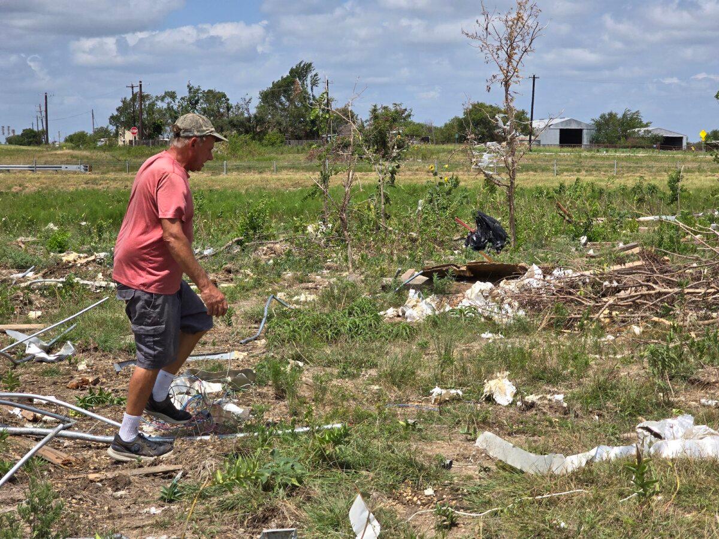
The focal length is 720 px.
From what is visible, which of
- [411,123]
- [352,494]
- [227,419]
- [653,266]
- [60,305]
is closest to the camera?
[352,494]

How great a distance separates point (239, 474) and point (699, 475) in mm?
2084

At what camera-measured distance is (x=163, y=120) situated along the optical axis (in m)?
59.5

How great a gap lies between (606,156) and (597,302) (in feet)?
153

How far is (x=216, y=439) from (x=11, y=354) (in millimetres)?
2843

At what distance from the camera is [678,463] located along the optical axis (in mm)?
3361

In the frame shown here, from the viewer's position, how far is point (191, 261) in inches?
141

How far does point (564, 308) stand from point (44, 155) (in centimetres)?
5096

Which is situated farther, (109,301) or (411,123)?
(411,123)

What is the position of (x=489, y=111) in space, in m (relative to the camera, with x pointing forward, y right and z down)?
(11.56, 2.11, -2.55)

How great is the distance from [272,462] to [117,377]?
7.69 ft

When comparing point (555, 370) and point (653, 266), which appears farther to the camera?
point (653, 266)

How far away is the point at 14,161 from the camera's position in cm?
4453

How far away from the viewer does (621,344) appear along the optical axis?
556 cm

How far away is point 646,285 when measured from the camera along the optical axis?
6.25 m

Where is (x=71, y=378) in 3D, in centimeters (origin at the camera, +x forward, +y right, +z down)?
(536, -216, 81)

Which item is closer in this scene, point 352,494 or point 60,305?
point 352,494

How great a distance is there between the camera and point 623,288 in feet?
21.0

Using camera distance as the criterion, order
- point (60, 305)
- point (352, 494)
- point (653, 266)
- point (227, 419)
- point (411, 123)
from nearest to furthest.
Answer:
point (352, 494), point (227, 419), point (653, 266), point (60, 305), point (411, 123)

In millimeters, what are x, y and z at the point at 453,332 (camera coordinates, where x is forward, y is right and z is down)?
(6043, 798, 534)

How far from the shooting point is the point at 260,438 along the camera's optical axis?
12.5ft

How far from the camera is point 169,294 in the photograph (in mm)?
3709

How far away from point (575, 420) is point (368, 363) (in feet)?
5.78
